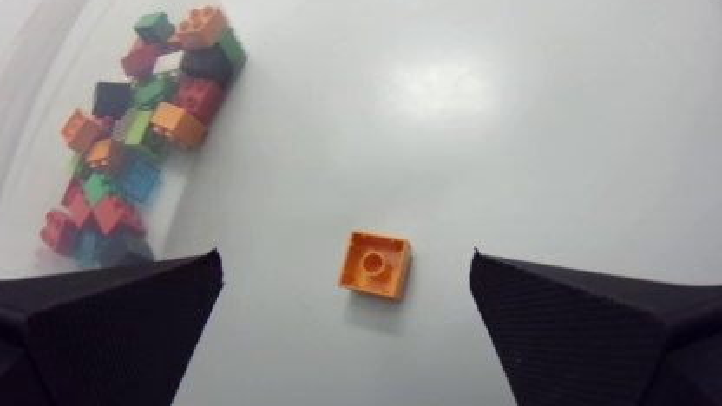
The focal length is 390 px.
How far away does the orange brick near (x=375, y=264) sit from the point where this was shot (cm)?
21.5 centimetres

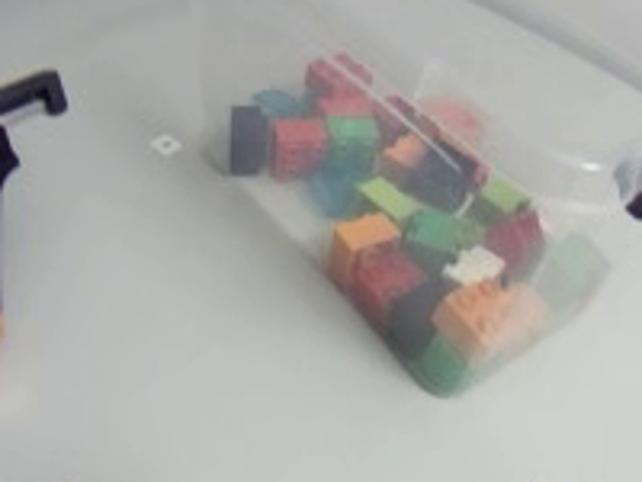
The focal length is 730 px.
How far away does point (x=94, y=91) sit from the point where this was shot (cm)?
51.4 centimetres

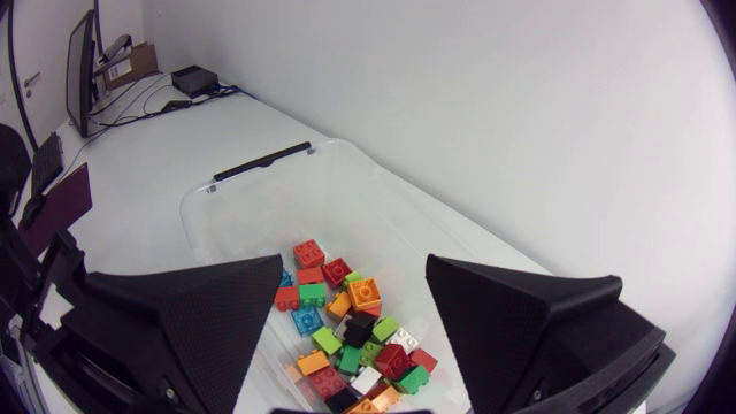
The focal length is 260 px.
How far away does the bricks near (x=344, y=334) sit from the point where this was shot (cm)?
25.5 centimetres

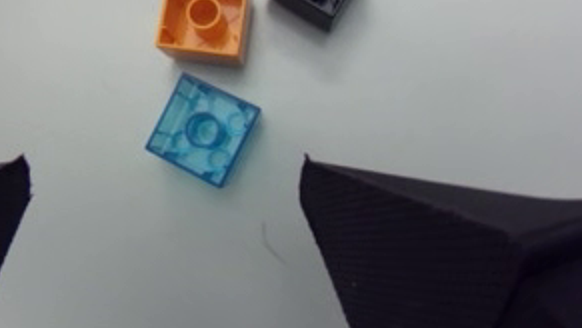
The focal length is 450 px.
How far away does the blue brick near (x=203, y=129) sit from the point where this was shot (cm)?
16.0 centimetres

